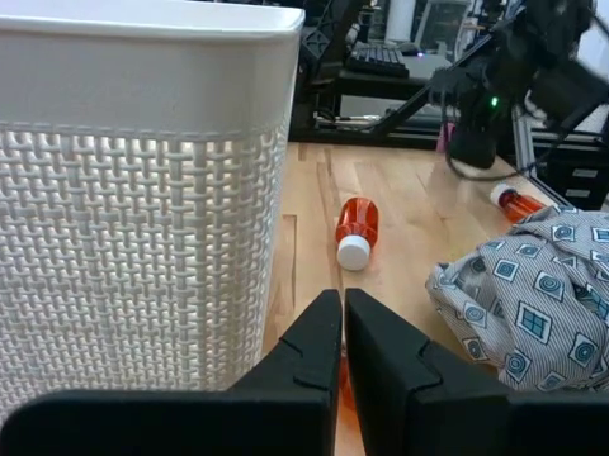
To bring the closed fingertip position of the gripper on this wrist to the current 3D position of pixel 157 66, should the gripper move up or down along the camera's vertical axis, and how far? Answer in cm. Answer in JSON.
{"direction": "up", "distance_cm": 5.9}

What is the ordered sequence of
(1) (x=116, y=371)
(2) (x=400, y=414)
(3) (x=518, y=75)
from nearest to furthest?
(2) (x=400, y=414) → (1) (x=116, y=371) → (3) (x=518, y=75)

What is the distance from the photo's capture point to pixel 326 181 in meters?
0.579

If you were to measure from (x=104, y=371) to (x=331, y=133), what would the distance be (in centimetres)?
63.1

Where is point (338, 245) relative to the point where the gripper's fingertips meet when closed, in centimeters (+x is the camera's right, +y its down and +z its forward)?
(2.2, -0.4, 28.6)

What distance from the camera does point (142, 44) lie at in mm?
95

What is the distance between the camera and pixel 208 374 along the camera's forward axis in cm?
16.2

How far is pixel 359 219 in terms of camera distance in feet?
1.374

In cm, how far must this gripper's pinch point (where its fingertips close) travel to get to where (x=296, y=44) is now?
7.4

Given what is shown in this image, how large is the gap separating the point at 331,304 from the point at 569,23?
506 millimetres

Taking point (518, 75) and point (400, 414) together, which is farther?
point (518, 75)

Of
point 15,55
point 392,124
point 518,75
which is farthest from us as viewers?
point 392,124

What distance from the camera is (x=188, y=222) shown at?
0.125 m

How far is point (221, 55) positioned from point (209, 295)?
7.9 cm

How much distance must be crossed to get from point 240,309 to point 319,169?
1.589 ft

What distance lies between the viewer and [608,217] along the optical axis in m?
0.283

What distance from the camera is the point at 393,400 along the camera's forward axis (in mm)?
65

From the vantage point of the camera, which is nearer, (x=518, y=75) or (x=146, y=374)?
(x=146, y=374)

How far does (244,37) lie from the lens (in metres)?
0.098

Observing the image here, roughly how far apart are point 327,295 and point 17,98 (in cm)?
9.0

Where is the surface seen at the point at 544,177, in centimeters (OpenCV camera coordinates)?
(44.7, -9.3, 75.7)

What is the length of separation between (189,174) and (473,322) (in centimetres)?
21.5

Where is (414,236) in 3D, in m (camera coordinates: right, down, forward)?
(0.123, 0.009, 0.458)

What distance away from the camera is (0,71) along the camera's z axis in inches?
3.81

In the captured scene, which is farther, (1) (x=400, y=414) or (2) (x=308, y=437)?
(1) (x=400, y=414)

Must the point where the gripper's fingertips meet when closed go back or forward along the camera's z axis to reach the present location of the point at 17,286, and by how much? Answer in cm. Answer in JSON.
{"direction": "forward", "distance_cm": 2.3}

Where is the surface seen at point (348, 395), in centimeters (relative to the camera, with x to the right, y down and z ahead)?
(2.8, 10.8, 26.1)
